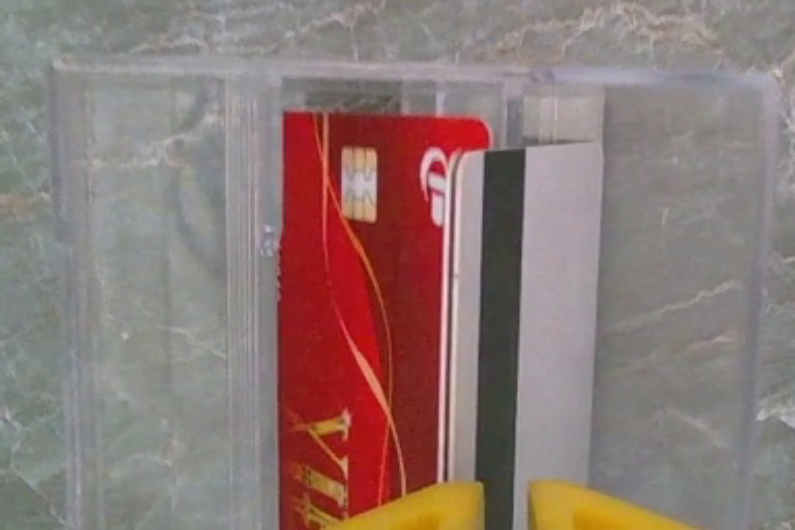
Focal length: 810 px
> Would a coin placed midway between the edge-on credit card at pixel (497, 324) and the red credit card at pixel (363, 324) be on the left of the red credit card at pixel (363, 324) in the photo?
no
> If the edge-on credit card at pixel (497, 324) and the red credit card at pixel (363, 324) swapped places, on which side of the red credit card at pixel (363, 324) would the edge-on credit card at pixel (497, 324) then be in the image, right or left?
left
